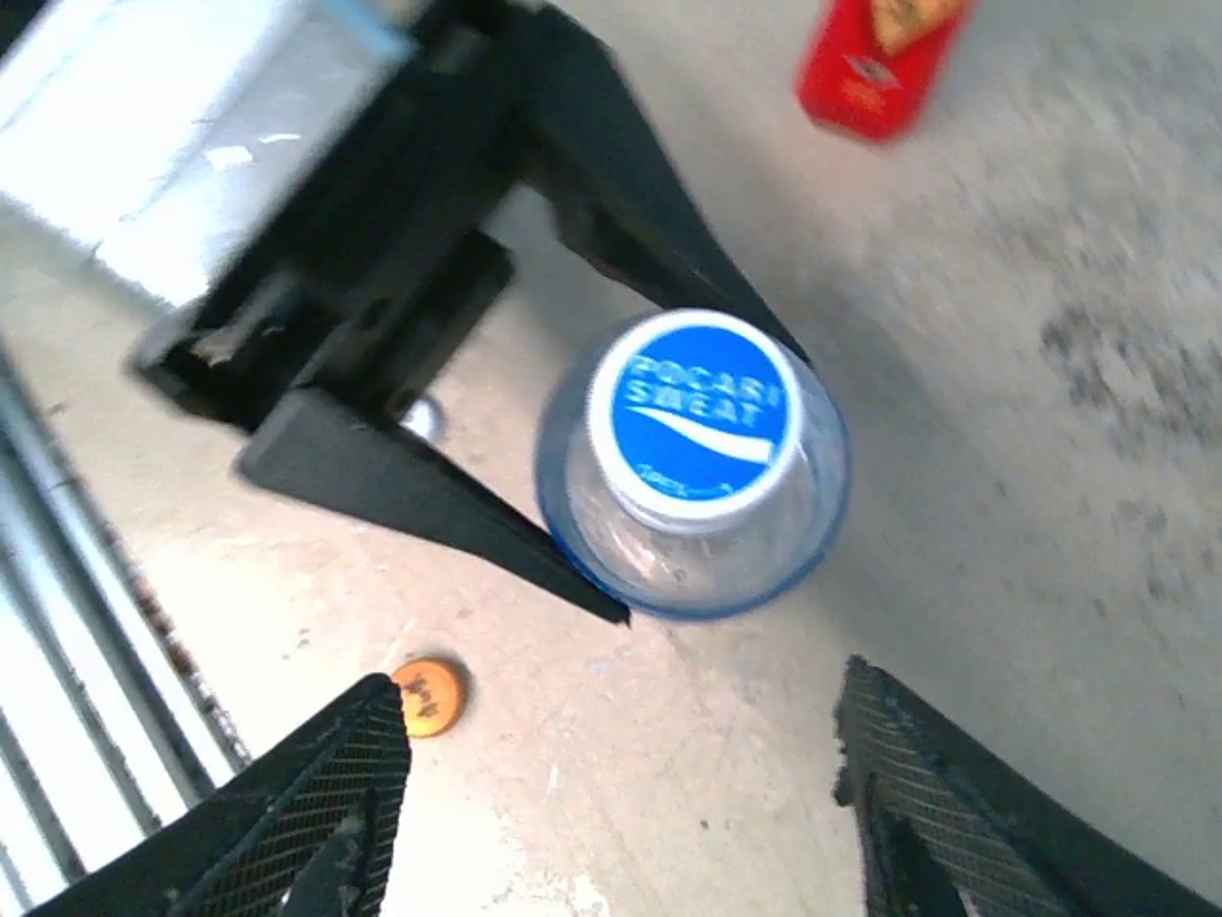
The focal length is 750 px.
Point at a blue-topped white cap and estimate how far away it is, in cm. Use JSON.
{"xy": [694, 409], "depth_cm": 10.2}
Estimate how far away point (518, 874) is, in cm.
27.7
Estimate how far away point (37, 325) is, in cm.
33.4
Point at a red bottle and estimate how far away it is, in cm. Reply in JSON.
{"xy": [881, 52], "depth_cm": 31.8}
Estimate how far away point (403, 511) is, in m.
0.139
